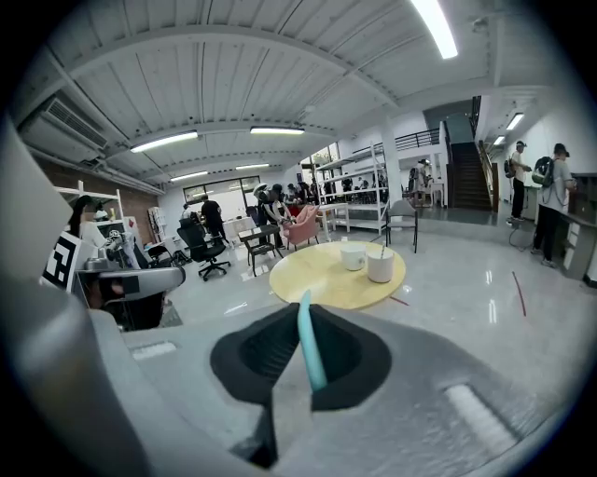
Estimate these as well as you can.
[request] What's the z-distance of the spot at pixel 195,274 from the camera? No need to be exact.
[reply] 2.6 metres
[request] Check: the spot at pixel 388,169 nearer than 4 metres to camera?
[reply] yep
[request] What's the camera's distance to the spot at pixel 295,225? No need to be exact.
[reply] 2.5 metres
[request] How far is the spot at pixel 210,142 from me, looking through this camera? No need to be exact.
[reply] 2.8 metres
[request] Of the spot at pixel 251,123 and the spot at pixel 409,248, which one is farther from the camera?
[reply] the spot at pixel 251,123
